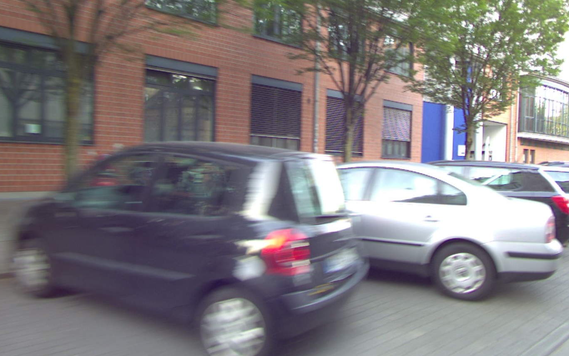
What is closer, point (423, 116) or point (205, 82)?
point (205, 82)

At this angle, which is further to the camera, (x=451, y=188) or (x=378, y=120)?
(x=378, y=120)

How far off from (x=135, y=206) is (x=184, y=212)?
579mm

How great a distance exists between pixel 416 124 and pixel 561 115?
58.8 ft

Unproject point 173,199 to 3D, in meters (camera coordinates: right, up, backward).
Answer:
(-0.93, -0.17, -3.47)

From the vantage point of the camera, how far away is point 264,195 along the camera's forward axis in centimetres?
295

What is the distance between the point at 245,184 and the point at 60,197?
1.84 metres

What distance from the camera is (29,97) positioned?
986cm

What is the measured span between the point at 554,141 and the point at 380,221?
113 ft

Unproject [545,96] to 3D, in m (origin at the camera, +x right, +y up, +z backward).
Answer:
(20.04, 6.00, -31.76)

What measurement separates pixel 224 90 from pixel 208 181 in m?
10.4

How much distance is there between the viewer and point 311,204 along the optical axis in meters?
3.15

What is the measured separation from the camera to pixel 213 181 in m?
3.16

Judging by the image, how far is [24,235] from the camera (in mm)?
4342

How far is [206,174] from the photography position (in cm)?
327

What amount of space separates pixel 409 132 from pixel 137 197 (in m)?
18.1

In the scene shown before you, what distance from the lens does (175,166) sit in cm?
342

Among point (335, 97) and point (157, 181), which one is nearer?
point (157, 181)

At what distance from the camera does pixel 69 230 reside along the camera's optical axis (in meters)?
3.81

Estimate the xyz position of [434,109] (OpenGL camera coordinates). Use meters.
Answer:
(8.27, 3.63, -22.82)

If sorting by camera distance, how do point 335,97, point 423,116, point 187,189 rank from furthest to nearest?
point 423,116 → point 335,97 → point 187,189

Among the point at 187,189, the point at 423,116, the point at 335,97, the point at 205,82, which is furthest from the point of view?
the point at 423,116

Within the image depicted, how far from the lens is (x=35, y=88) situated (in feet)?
32.7
